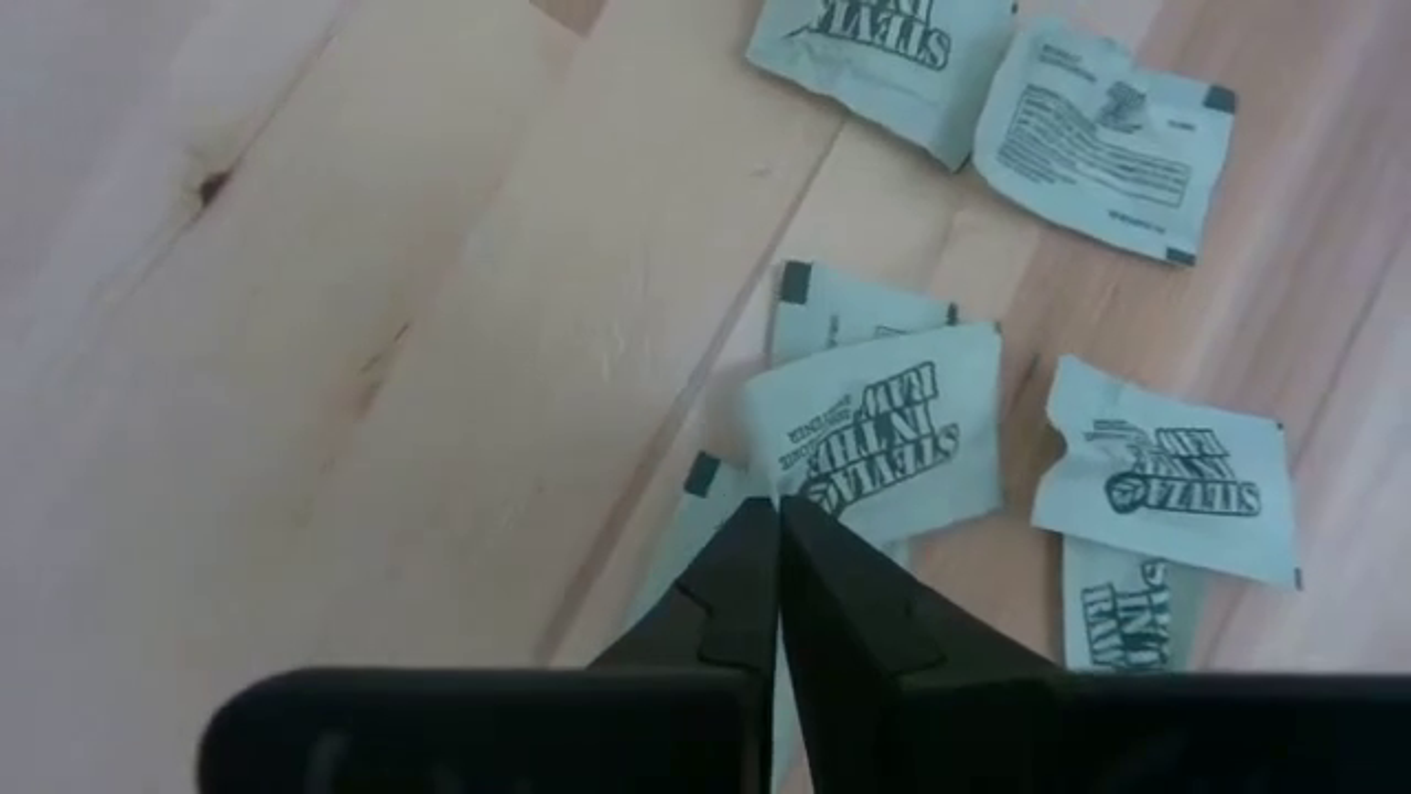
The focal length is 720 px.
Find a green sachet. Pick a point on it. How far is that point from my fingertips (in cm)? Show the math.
Where the fingertips would meet: at (777, 524), depth: about 10.9 cm
Green sachet: at (1105, 131), depth: about 13.2 cm
Ahead = object depth - fingertip depth = 13.2 - 10.9 = 2.3 cm
Right of the fingertips: about 6.3 cm
Down from the fingertips: about -6.9 cm
Straight-line distance = sqrt(ahead^2 + right^2 + down^2) = sqrt(2.3^2 + 6.3^2 + (-6.9)^2) = 9.6 cm
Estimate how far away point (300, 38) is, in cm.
10.3
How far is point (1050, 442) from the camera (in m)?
0.134
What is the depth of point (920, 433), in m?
0.123
